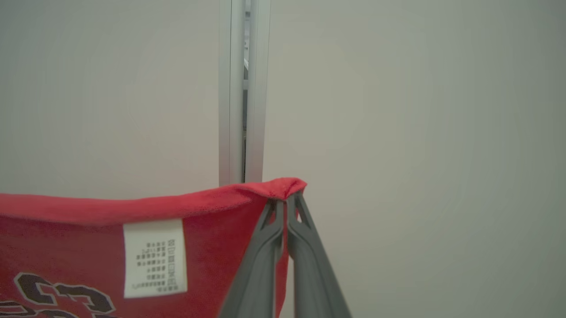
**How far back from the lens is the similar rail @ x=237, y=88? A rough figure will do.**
13 inches.

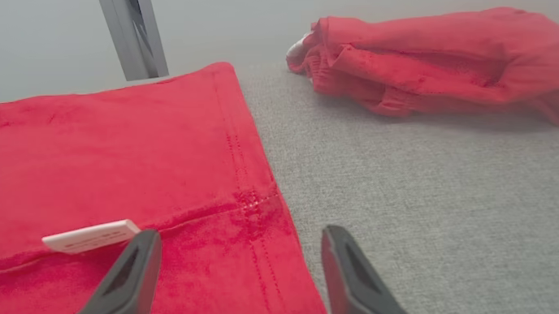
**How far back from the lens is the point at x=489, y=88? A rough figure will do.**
9 inches.

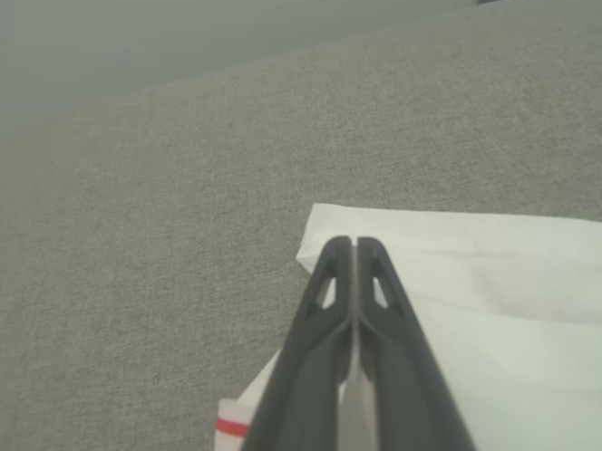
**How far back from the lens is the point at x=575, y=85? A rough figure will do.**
8 inches.

